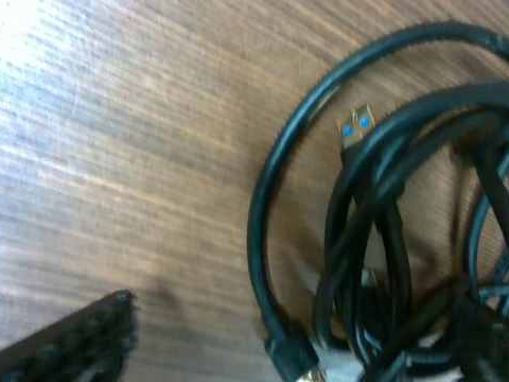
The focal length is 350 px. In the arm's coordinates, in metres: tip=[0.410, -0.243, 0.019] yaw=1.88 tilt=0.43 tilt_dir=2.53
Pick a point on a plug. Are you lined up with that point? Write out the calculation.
Plug: pixel (291, 350)
Going straight down, the gripper lands at: (272, 276)
Gap right in the picture ≈ 0.006 m
Gap up in the picture ≈ -0.028 m
Picture right, in the arm's axes = (cos(yaw), sin(yaw)) = (cos(1.88), sin(1.88)) = (-0.304, 0.953)
Picture up, in the arm's axes = (-sin(yaw), cos(yaw)) = (-0.953, -0.304)
Move = gap right * picture right + gap up * picture up = 0.006 * (-0.304, 0.953) + (-0.028) * (-0.953, -0.304) = (0.025, 0.014) m
Goal = tip + move = (0.410, -0.243) + (0.025, 0.014) = (0.435, -0.229) m
Length of the move = sqrt(0.025^2 + 0.014^2) = 0.029 m
Lined up (within 0.02 m)? 0.029 >= 0.02, so no
